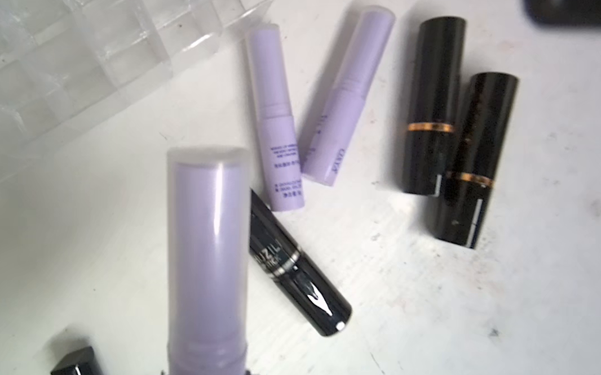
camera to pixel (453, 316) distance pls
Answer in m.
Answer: Estimated at 0.223 m.
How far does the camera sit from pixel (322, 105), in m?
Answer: About 0.197 m from the camera.
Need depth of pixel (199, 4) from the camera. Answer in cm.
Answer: Close to 17.5 cm.
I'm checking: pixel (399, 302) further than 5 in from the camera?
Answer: Yes
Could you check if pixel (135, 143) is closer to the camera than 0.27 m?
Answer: Yes
